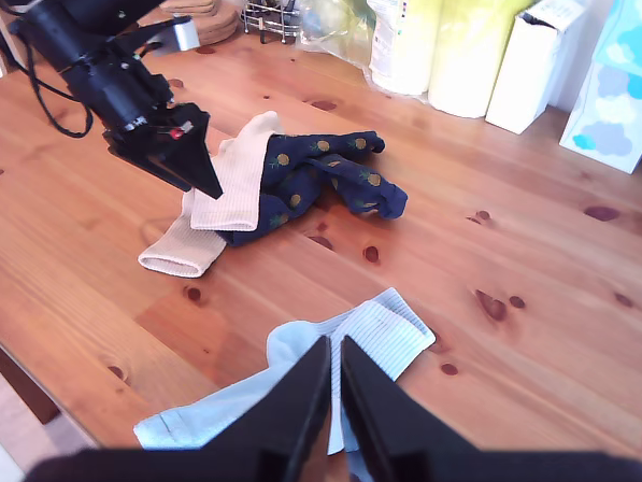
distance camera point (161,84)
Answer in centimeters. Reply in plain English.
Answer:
About 43.0 cm from the camera.
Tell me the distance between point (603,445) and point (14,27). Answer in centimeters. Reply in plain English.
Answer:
About 54.4 cm.
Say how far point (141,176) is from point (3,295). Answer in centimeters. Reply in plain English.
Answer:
About 20.6 cm apart.
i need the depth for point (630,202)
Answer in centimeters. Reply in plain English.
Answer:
Depth: 58.2 cm.
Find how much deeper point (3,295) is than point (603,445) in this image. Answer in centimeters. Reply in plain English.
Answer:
About 10.1 cm.
